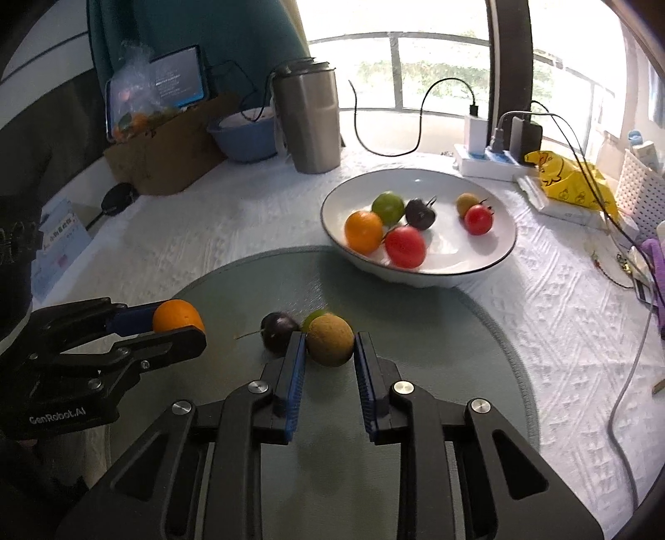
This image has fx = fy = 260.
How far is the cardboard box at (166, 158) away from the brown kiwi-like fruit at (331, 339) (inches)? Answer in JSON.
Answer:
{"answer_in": 16.5}
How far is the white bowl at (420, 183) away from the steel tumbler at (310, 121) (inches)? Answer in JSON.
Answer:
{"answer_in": 6.4}
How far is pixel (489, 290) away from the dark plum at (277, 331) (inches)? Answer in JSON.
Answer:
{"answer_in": 6.3}
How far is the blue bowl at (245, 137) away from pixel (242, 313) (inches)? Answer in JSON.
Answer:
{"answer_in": 12.5}
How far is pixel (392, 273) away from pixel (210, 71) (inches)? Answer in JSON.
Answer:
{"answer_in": 23.5}
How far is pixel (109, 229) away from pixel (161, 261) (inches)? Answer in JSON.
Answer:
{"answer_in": 10.0}
